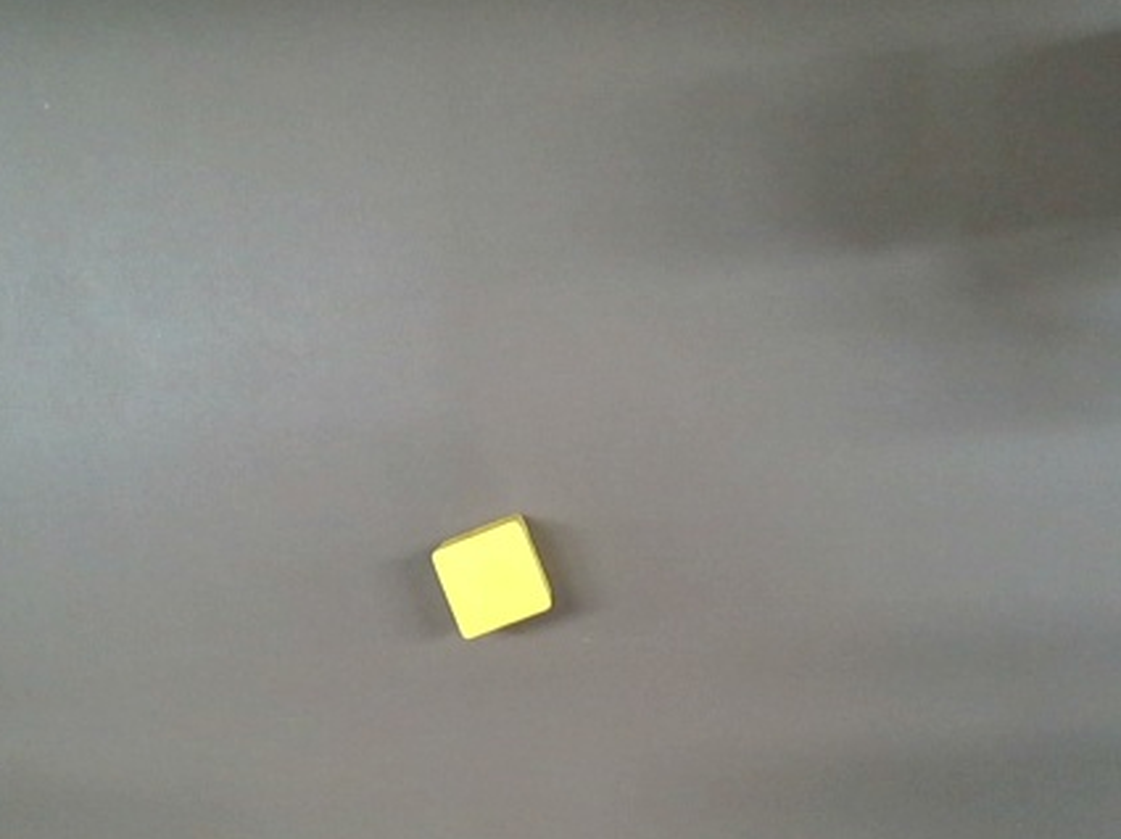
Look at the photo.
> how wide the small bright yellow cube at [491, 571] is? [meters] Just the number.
0.051
